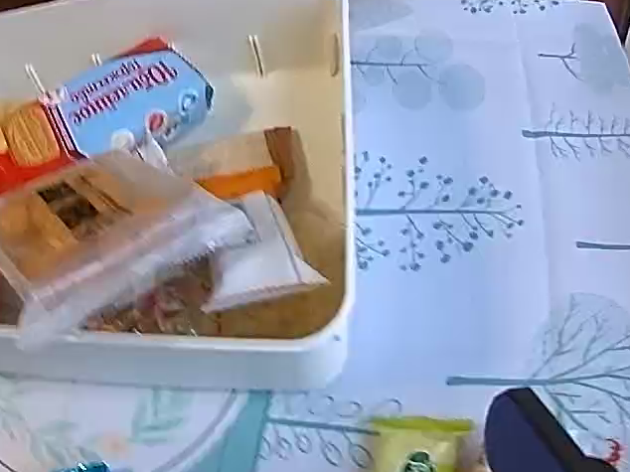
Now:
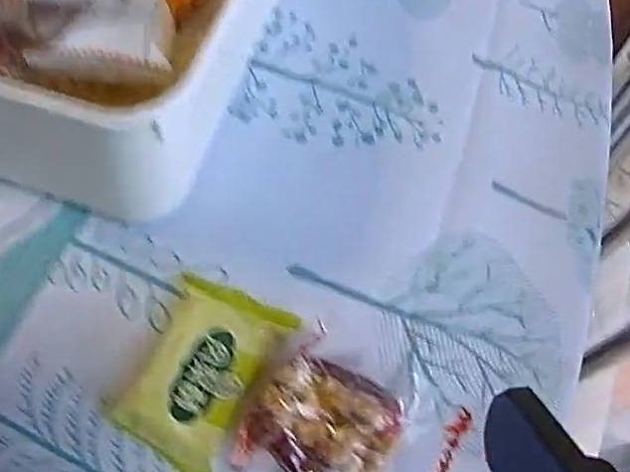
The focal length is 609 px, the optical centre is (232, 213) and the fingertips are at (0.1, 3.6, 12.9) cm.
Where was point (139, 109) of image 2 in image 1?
[321, 331]
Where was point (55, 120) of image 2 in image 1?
[249, 356]
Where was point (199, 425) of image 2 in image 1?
out of view
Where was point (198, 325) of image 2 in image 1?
[398, 455]
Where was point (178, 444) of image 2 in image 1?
out of view
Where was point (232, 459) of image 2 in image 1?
out of view
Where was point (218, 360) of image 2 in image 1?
out of view
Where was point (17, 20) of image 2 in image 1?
[174, 275]
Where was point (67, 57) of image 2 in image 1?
[235, 298]
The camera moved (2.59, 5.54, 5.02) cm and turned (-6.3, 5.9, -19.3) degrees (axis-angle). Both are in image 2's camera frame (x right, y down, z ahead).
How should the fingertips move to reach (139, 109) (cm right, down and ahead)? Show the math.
In image 1: (321, 331)
Lens distortion: small
Corrected for the turn = (321, 331) rotated by (6.3, -5.9, 19.3) degrees = (226, 275)
Disparity in y = 275 − 109 = 166 px
Pixels from centre = 275 − 213 = 62 px
Depth = (focal length × move down − pixels from centre × move ahead) ÷ disparity = (609 × 5.54 − 62 × 5.02) ÷ 166 = (3373.86 − 311.24) ÷ 166 = 3062.62 ÷ 166 = 18.4 cm
Right of the camera = (x − centre x) × depth ÷ focal length = (139 − 232) × 18.4 ÷ 609 = -2.8 cm
Down from the camera = (y − centre y) × depth ÷ focal length = (109 − 213) × 18.4 ÷ 609 = -3.1 cm
Offset = (right, down, depth) − fingertips = (-2.8, -3.1, 18.4) − (0.1, 3.6, 12.9) = (-2.9, -6.7, 5.5) cm
If I closed now, would that point be between the fingertips? no
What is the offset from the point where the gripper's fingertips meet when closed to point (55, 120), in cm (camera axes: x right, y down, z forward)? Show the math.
In image 1: (249, 356)
Lens distortion: small
Corrected for the turn = (249, 356) rotated by (6.3, -5.9, 19.3) degrees = (151, 276)
Disparity in y = 276 − 120 = 156 px
Pixels from centre = 276 − 213 = 63 px
Depth = (focal length × move down − pixels from centre × move ahead) ÷ disparity = (609 × 5.54 − 63 × 5.02) ÷ 156 = (3373.86 − 316.26) ÷ 156 = 3057.6 ÷ 156 = 19.6 cm
Right of the camera ≈ -5.9 cm
Down from the camera ≈ -3.1 cm
Offset = (right, down, depth) − fingertips = (-5.9, -3.1, 19.6) − (0.1, 3.6, 12.9) = (-6.0, -6.7, 6.7) cm
If I closed now, would that point be between the fingertips? no
